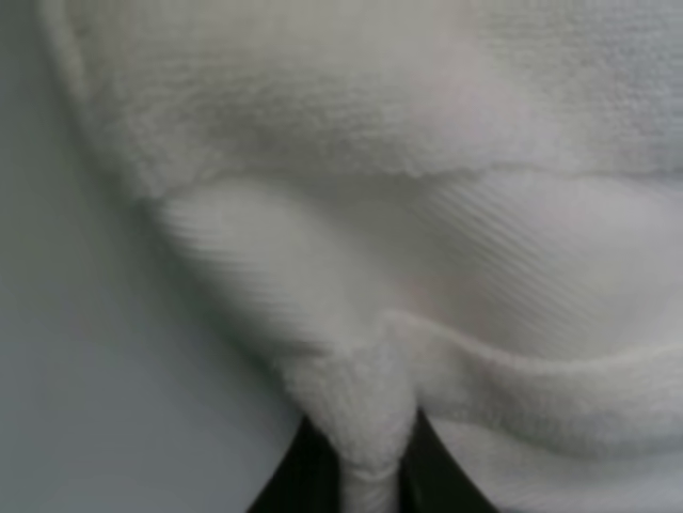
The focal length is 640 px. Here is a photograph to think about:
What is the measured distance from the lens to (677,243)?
0.340 ft

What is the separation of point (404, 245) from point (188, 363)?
0.145 ft

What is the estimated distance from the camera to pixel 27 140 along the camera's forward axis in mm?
103

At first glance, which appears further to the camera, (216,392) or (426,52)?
(216,392)

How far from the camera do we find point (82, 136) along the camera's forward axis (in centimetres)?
10.2

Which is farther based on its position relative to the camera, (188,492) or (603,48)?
(188,492)

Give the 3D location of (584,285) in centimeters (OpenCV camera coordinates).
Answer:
(3.8, 0.4, 10.1)

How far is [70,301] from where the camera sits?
0.110 meters

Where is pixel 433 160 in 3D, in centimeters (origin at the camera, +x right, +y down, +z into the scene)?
(1.4, -1.5, 9.4)

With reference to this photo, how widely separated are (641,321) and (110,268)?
0.289ft

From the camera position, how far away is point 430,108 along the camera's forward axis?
93mm

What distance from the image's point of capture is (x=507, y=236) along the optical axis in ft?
0.320

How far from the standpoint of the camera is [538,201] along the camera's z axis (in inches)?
3.82

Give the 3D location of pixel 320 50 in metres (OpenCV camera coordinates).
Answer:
(-0.003, -0.030, 0.092)

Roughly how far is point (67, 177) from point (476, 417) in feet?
0.258

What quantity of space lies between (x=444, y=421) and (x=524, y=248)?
34 mm

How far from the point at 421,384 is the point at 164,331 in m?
0.045

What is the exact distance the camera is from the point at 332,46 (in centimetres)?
9.2

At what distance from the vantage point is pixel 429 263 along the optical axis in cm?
10.2

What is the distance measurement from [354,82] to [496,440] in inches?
2.56
